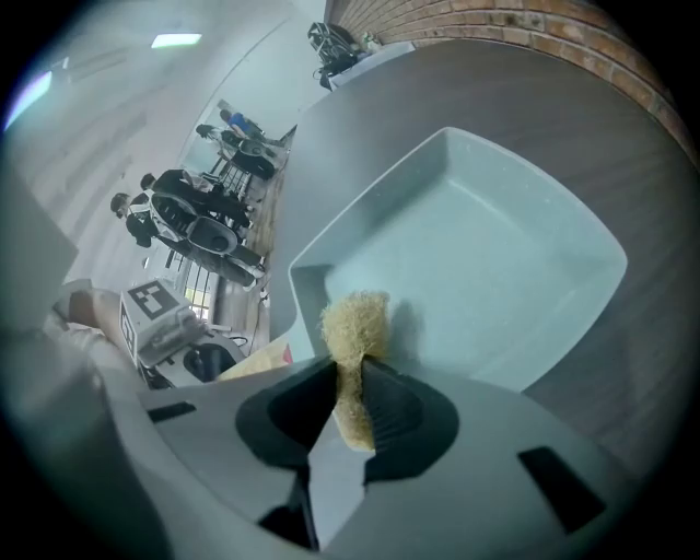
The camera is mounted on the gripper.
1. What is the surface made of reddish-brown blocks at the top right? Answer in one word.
Wall
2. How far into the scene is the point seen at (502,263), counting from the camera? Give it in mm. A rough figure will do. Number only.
92
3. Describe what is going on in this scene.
A gripper is holding a yellowish, fuzzy object over a pale blue-green square container on a grey surface. Some people are in the room in the background, to the left, with equipment around them. Part of a brick wall shows at the top right.
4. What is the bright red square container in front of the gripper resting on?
The square container is pale blue-green, not bright red, and it is resting on a grey surface.
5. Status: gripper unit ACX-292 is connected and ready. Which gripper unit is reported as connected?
Unit ACX-292
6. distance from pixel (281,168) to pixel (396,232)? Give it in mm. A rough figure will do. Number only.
3357
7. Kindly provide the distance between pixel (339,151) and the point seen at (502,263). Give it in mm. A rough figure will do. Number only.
289
